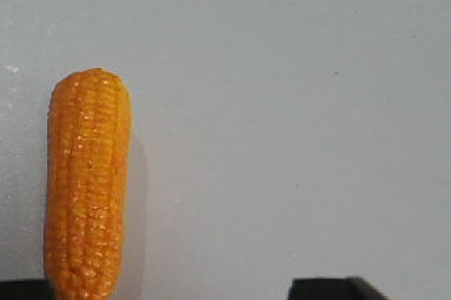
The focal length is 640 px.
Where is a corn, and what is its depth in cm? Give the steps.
Pixel: (89, 118)
Edges: (47, 196), (123, 199)
Size in pixels = sqrt((123 - 47)^2 + (199 - 196)^2) = 76 px
Physical size ≈ 3.8 cm
Depth = focal length * physical size / size in pixels = 640 * 3.8 / 76 = 32.0 cm
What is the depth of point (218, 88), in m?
0.40
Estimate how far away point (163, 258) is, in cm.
34.8
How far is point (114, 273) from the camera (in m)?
0.32
